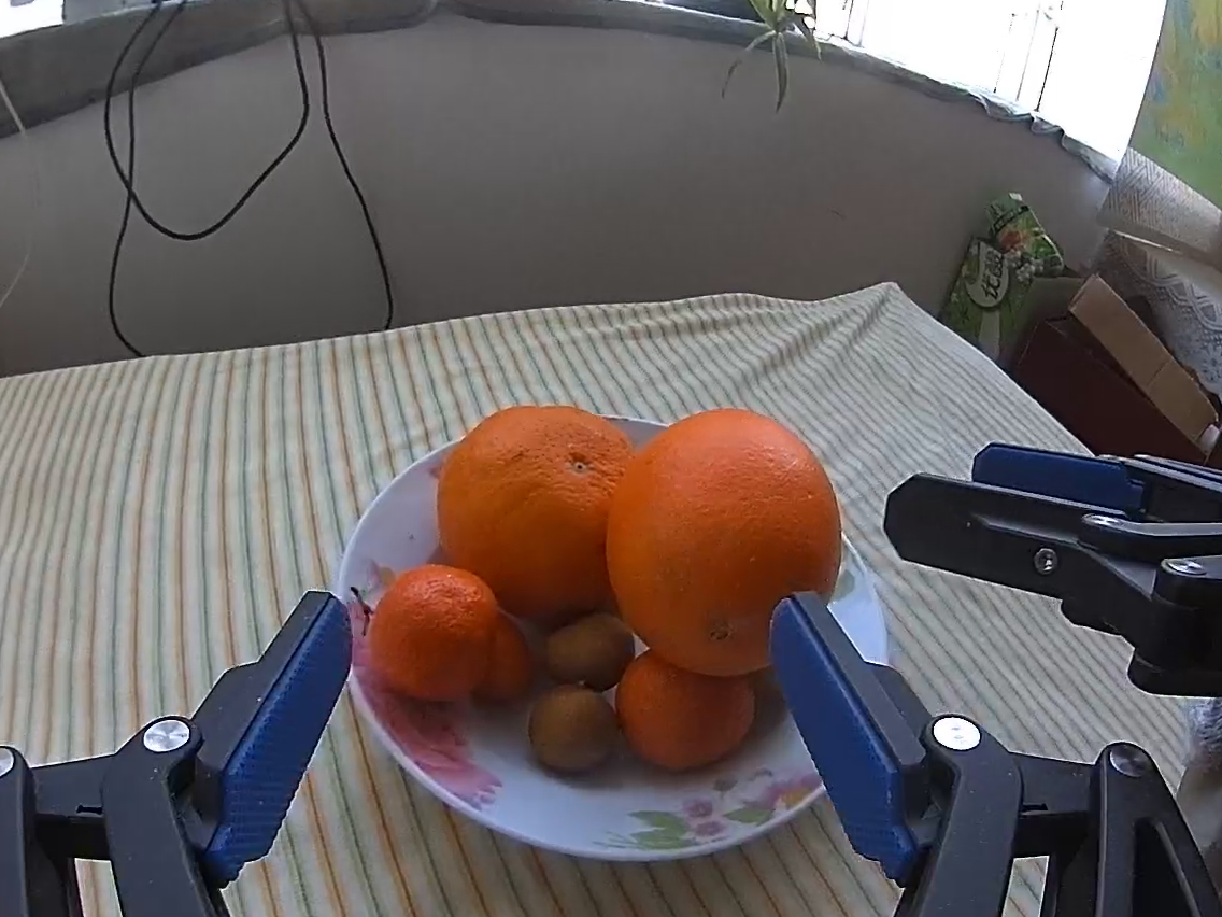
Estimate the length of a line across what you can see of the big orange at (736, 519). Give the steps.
True size ≈ 6.4 cm
Edges: (635, 631), (805, 444)
Size in pixels = √((805 - 635)² + (631 - 444)²) = 253 px
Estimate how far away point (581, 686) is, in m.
0.179
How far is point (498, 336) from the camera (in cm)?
37.1
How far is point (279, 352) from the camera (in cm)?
33.6
